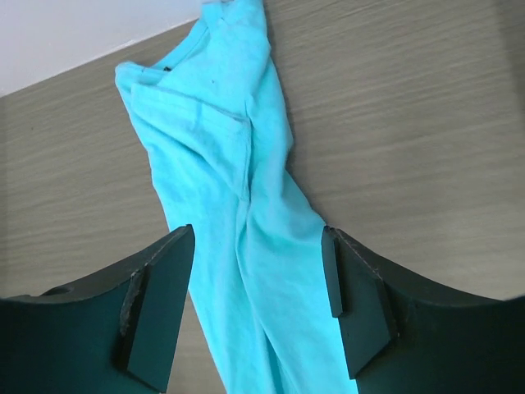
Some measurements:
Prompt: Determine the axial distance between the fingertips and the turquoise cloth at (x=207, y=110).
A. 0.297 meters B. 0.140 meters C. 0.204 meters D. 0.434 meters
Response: C

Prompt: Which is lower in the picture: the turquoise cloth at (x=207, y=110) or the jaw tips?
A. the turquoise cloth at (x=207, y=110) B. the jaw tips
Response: B

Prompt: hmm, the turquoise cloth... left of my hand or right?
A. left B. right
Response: A

